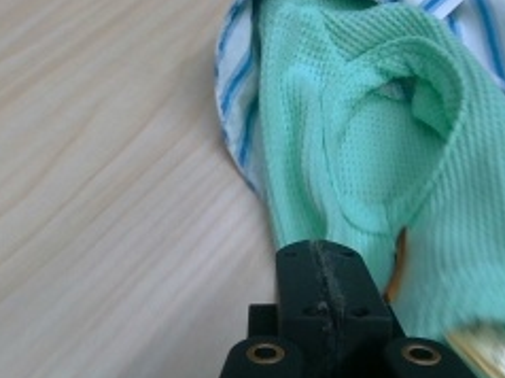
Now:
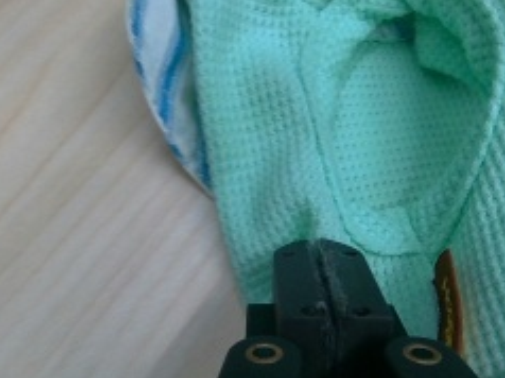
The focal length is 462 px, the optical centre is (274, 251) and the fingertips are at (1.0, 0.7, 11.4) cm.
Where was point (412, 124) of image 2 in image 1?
[399, 157]
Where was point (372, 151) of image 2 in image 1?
[366, 170]
